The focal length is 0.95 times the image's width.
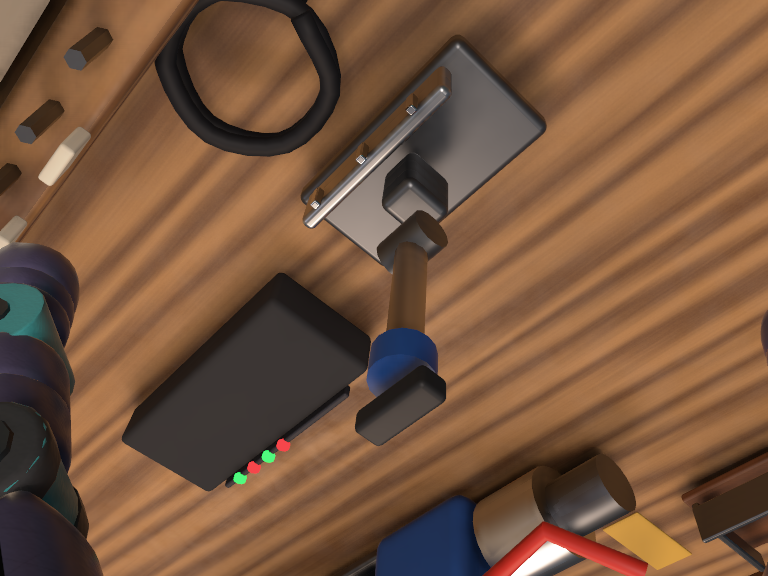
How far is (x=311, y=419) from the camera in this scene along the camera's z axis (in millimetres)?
856

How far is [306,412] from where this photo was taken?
0.86m

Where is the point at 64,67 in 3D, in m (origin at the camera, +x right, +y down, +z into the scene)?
(-0.246, -0.170, 0.563)

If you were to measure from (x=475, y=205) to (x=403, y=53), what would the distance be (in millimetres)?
172

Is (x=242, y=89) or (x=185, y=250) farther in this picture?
(x=185, y=250)

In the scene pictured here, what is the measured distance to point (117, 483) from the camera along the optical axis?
3.480ft

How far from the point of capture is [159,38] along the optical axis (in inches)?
21.59

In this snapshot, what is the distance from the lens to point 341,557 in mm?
1129

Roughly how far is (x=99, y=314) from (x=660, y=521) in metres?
0.80

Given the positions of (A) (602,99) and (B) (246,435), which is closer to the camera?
(A) (602,99)

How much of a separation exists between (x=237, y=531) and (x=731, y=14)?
0.93 m

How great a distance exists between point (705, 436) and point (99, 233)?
0.77 meters

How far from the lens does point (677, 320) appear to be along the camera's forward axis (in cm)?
81.7

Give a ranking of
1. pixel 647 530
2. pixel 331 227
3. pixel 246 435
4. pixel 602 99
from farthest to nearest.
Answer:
1. pixel 647 530
2. pixel 246 435
3. pixel 331 227
4. pixel 602 99

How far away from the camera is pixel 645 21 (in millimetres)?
632

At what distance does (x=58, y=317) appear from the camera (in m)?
0.11

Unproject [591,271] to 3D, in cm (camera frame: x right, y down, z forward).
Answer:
(22.3, -1.8, 78.7)

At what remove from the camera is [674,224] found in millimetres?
746

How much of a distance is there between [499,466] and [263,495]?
34.1 centimetres

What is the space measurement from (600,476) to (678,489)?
0.18 meters

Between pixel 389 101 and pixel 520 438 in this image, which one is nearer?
pixel 389 101

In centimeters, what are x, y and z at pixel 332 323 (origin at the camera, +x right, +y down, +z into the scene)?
(-5.8, 4.0, 81.8)

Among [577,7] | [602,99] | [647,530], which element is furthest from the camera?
[647,530]
